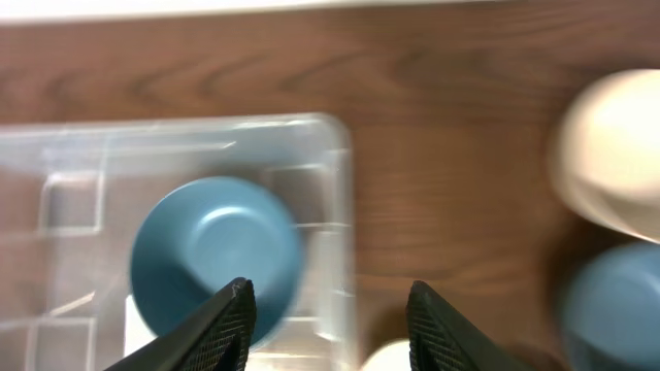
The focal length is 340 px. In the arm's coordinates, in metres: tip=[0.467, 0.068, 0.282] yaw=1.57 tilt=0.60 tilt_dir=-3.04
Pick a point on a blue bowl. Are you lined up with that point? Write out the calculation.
Blue bowl: pixel (219, 236)
Spot straight below the gripper: (345, 257)
Offset right in the image ~ -0.135 m
Offset up in the image ~ 0.023 m
Image right, in the arm's axes = (cos(yaw), sin(yaw)) = (cos(1.57), sin(1.57)) = (0.001, 1.000)
Image up, in the arm's axes = (-sin(yaw), cos(yaw)) = (-1.000, 0.001)
Move = offset right * image right + offset up * image up = -0.135 * (0.001, 1.000) + 0.023 * (-1.000, 0.001) = (-0.023, -0.135) m
Goal = tip + move = (0.467, 0.068) + (-0.023, -0.135) = (0.444, -0.067) m
Distance to move = sqrt((-0.023)**2 + (-0.135)**2) = 0.137 m
Lined up (within 0.02 m)? 0.137 >= 0.02, so no
